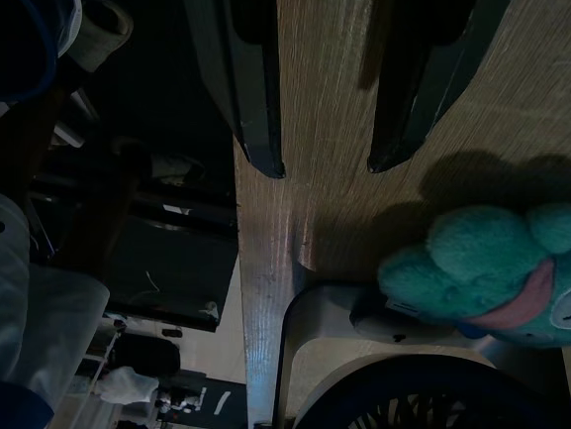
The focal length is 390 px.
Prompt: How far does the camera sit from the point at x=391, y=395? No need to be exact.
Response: Maybe 0.16 meters.

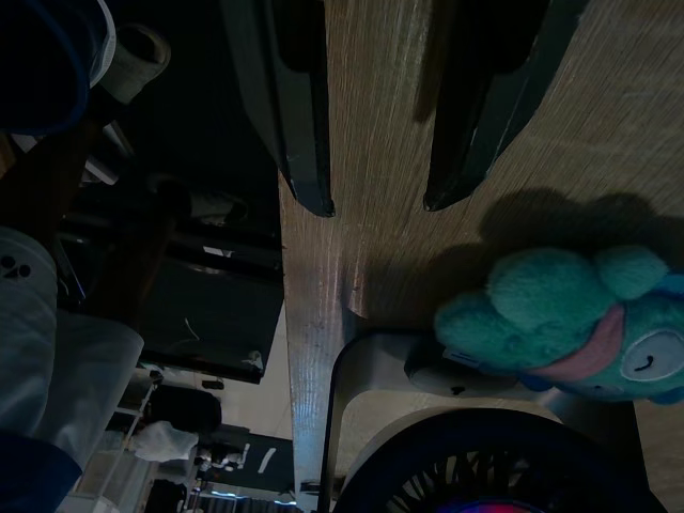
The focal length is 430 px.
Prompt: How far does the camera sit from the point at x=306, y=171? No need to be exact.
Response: Maybe 0.08 meters.

